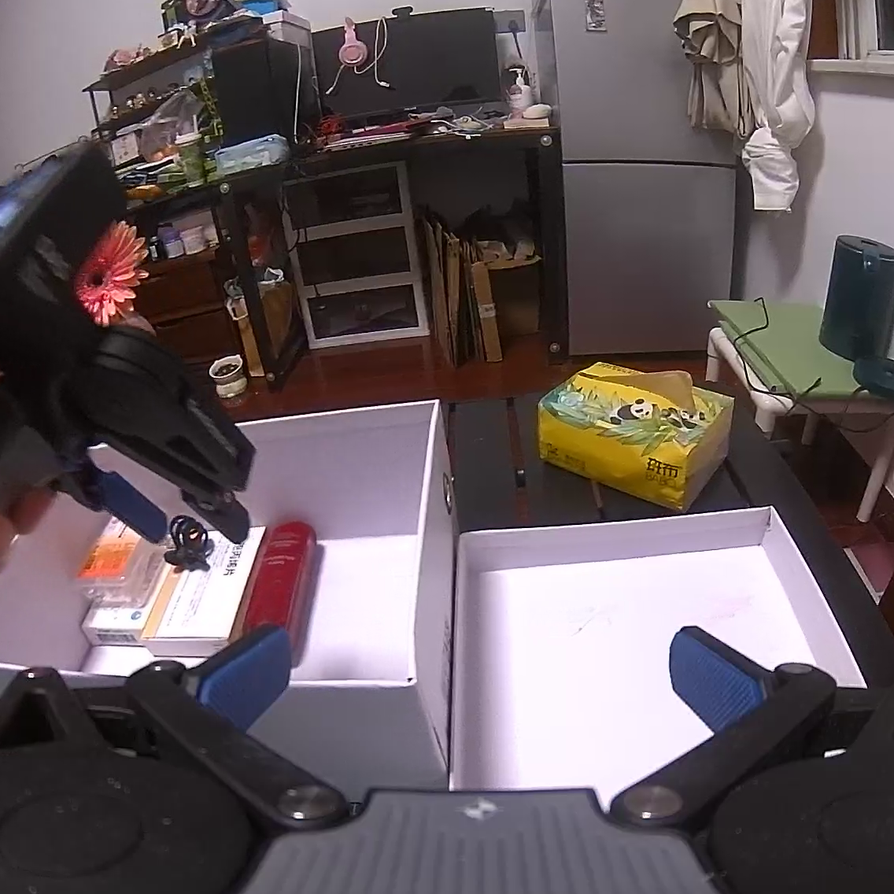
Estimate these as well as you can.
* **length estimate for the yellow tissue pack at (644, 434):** 6.1 in.
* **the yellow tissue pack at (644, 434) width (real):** 3.8 in.
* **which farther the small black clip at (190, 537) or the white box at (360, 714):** The small black clip.
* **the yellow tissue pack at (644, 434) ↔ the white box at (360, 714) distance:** 11.6 in.
